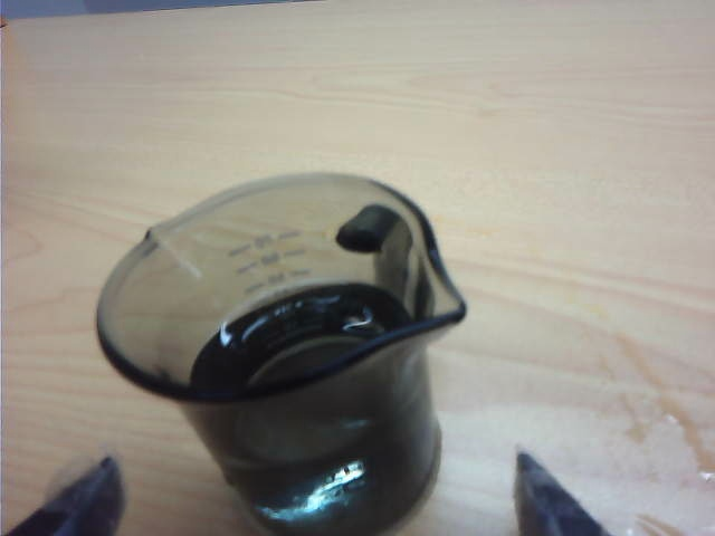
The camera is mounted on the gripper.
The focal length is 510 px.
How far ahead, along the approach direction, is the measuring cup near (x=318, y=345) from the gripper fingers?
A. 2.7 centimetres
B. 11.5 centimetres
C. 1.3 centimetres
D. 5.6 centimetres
D
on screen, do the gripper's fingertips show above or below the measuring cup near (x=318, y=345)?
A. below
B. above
A
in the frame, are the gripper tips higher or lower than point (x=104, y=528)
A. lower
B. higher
B
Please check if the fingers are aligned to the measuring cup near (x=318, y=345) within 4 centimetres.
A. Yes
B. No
A
